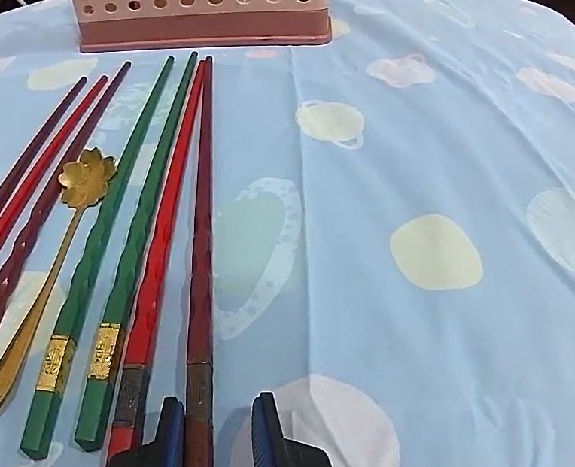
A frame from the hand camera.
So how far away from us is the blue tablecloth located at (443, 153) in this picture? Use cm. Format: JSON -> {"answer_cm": 20.2}
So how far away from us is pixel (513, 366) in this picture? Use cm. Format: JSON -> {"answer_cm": 12.8}
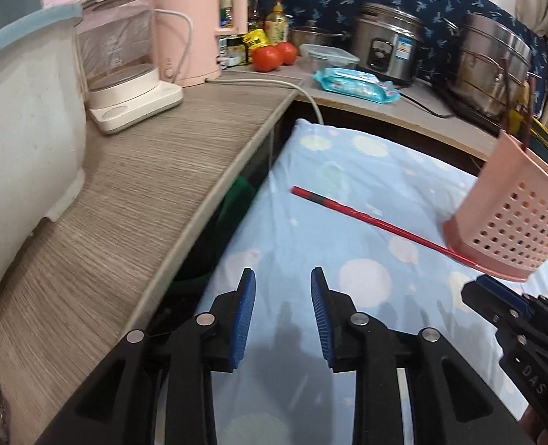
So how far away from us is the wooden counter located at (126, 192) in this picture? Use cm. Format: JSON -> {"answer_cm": 18.9}
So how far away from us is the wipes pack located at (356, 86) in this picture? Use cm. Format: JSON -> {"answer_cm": 43.5}
